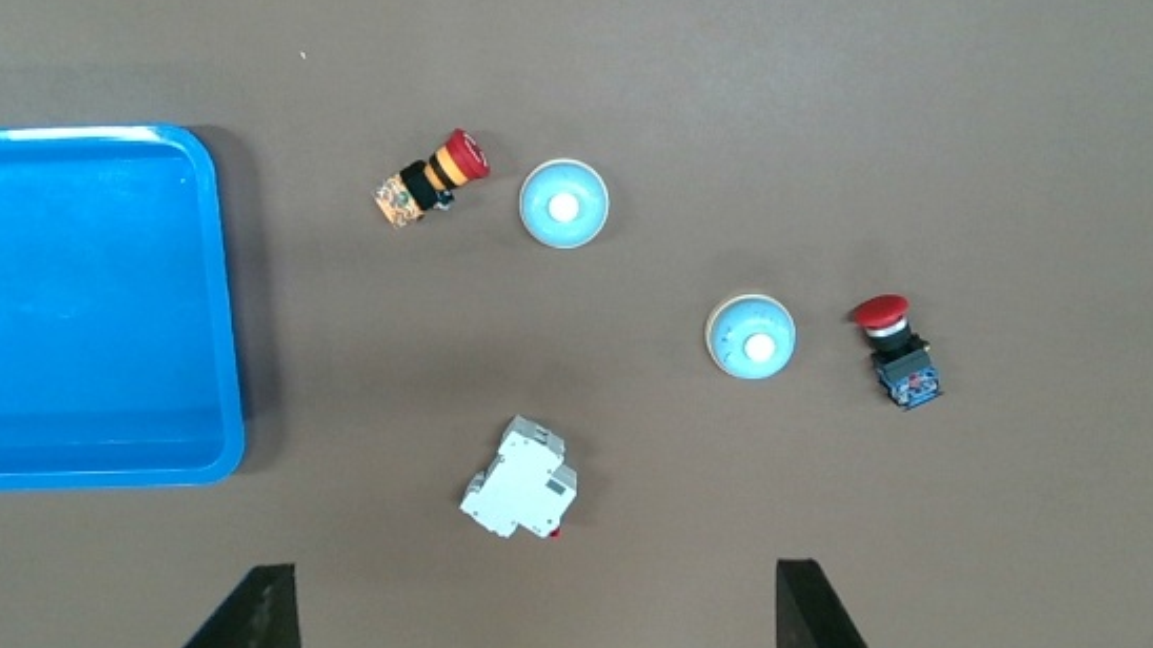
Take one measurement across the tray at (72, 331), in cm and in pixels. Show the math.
Physical span ≈ 26.1 cm
Edge pixels: (68, 129), (78, 487)
Apparent span = √((78 - 68)² + (487 - 129)²) = 358 px
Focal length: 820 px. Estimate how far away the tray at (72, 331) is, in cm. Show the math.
Depth = focal length · physical span / apparent span = 820 · 26.1 / 358 = 59.8 cm
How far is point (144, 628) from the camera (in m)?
0.654
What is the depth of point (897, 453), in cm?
61.9
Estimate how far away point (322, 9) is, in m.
0.568
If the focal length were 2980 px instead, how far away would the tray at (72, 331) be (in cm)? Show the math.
Depth = focal length · physical span / apparent span = 2980 · 26.1 / 358 = 217.3 cm
